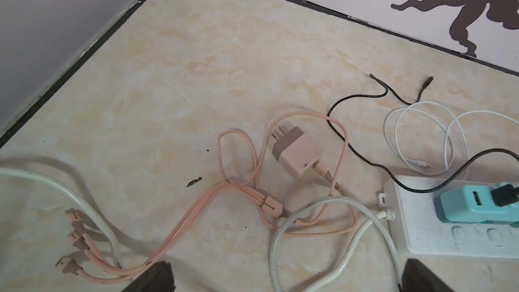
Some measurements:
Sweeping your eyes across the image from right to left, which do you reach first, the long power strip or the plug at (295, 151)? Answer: the long power strip
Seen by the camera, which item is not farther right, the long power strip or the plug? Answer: the plug
